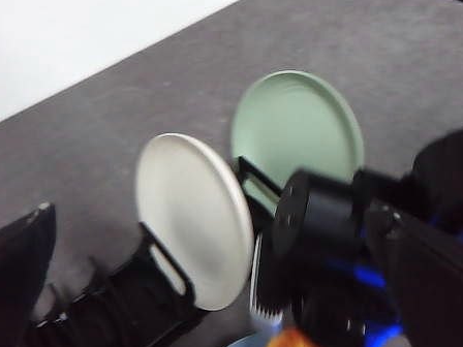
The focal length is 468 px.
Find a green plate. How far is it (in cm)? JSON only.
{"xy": [299, 127], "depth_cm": 61.4}
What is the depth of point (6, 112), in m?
0.859
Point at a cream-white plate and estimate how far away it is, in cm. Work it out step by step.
Position in the image: (193, 221)
Edge pixels: (159, 136), (233, 301)
Span in pixels = √((233 − 159)² + (301 − 136)²) = 181 px
Real span ≈ 19.9 cm
Distance = focal length × real span / span in pixels = 468 × 19.9 / 181 = 51.5 cm
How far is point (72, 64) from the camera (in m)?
0.898
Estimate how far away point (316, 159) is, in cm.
59.5
